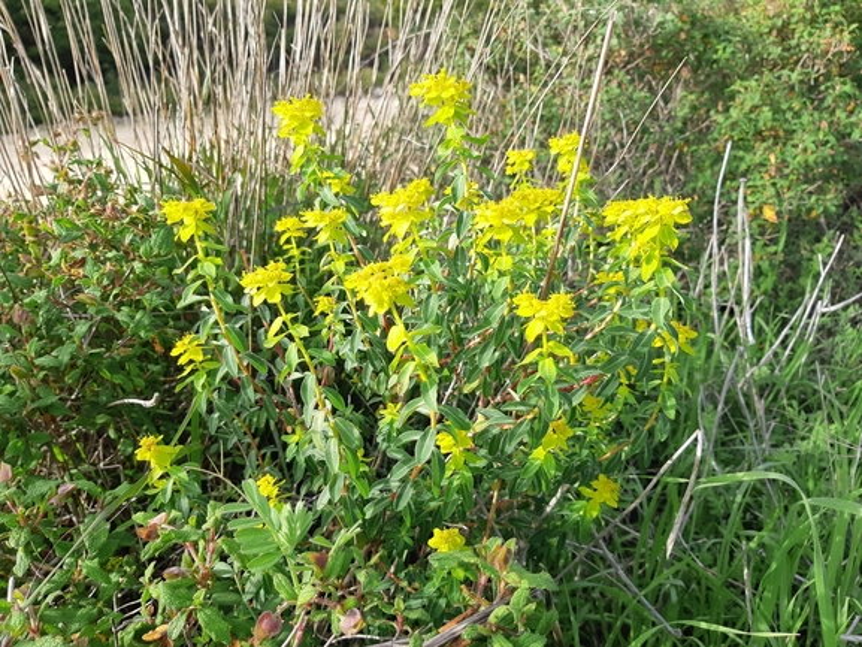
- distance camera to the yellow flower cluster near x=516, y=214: 156.5 cm
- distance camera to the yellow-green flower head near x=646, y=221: 151.8 cm
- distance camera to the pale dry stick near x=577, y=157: 150.7 cm
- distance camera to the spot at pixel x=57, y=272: 194.7 cm
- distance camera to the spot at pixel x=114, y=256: 184.7 cm
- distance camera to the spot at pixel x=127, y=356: 183.9 cm
